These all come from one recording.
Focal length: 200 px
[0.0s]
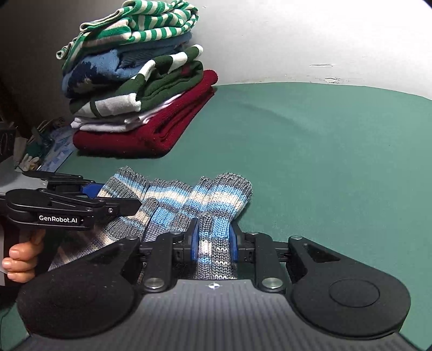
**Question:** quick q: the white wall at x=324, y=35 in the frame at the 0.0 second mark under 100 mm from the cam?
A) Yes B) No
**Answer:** B

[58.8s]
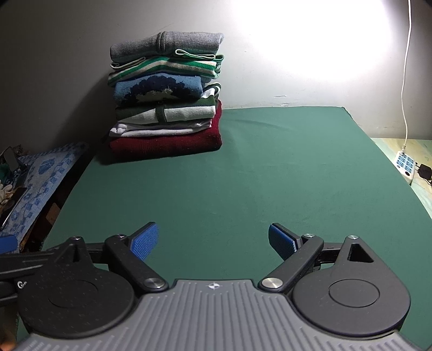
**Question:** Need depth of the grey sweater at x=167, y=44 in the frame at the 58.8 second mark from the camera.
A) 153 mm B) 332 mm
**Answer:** B

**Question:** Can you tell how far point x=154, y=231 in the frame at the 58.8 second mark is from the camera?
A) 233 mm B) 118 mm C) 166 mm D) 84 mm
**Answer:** B

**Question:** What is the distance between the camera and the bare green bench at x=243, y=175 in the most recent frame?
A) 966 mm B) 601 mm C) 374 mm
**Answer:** C

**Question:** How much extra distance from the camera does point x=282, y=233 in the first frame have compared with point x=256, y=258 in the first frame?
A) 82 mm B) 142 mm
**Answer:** A

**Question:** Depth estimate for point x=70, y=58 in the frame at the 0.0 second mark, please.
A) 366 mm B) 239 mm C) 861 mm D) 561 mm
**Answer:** B

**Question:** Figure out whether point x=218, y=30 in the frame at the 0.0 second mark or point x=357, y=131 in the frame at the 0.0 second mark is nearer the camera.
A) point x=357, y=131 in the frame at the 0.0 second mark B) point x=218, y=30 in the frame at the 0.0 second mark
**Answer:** A

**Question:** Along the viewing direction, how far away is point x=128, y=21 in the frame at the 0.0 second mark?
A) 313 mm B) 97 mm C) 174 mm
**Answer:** C

